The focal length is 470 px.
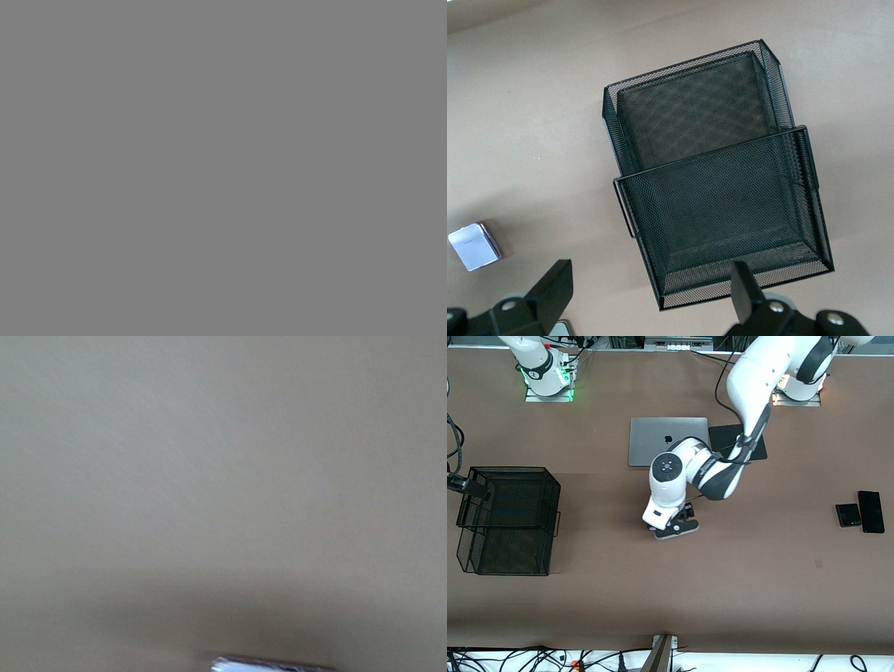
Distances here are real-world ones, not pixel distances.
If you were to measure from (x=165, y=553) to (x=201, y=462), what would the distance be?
4.9cm

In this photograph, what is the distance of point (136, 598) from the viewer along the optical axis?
0.779ft

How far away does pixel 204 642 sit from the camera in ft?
0.77

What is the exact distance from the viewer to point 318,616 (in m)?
0.23

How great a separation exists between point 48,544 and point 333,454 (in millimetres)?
152

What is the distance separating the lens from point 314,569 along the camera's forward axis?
0.769ft

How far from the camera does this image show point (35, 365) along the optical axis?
23.9 centimetres

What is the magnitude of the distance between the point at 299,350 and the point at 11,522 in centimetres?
16.9

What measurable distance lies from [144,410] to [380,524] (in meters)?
0.13

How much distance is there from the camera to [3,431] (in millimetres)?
239

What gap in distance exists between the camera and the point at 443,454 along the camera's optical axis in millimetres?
233

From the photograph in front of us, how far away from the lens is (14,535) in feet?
0.78

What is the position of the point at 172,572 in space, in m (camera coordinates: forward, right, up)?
(0.237, -0.026, -0.034)

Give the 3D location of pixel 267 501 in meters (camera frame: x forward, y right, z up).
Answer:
(0.235, 0.022, 0.001)

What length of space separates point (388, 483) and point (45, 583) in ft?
0.59

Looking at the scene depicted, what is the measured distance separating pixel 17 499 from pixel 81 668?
91mm

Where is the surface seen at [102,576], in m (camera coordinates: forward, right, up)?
(0.238, -0.061, -0.037)

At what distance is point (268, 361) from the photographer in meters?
0.23
